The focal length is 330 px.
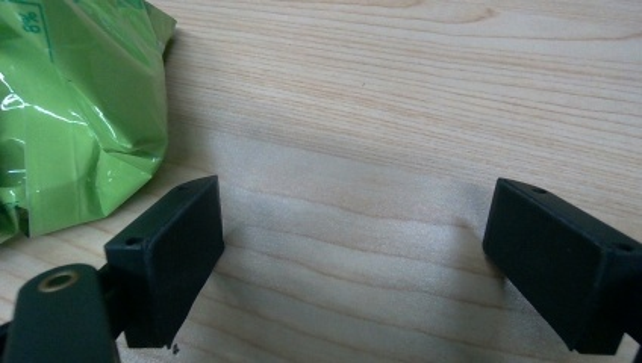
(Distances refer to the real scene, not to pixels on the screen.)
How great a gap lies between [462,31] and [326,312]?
0.431ft

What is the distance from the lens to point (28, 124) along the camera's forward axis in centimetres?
8.8

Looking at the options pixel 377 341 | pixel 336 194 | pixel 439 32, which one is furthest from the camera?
pixel 439 32

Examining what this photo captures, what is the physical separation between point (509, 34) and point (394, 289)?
0.124 metres

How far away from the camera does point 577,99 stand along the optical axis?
127mm

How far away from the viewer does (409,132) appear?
121mm

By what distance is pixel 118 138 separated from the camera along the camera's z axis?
0.086 metres

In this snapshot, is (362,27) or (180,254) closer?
(180,254)

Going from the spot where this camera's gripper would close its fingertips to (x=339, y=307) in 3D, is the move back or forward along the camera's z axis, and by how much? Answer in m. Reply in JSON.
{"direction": "back", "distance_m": 0.019}

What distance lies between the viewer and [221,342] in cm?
8.9

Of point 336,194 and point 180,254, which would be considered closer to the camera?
point 180,254

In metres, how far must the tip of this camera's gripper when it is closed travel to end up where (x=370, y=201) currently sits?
0.009

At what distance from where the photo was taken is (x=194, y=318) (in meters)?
0.092

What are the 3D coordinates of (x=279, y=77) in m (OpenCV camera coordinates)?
(-0.017, -0.042, 0.133)

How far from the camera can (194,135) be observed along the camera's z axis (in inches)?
4.76

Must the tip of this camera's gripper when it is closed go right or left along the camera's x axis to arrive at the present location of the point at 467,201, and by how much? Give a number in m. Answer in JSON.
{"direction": "right", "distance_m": 0.039}

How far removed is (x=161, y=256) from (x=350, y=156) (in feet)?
0.234

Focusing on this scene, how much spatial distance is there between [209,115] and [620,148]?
0.491 ft

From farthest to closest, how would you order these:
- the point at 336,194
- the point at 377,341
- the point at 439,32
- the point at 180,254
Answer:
1. the point at 439,32
2. the point at 336,194
3. the point at 377,341
4. the point at 180,254

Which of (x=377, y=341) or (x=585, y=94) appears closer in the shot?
(x=377, y=341)

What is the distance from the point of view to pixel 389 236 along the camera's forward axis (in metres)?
0.103

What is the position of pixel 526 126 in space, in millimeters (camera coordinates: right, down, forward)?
(76, -20, 121)

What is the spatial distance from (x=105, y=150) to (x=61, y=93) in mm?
19

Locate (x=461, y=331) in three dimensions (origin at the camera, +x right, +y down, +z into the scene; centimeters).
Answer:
(3.9, 4.2, 9.0)

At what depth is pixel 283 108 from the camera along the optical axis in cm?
12.6

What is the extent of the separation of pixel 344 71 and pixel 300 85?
0.019 meters

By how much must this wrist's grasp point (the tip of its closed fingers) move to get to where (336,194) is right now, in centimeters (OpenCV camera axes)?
(-0.3, -0.2, -0.3)
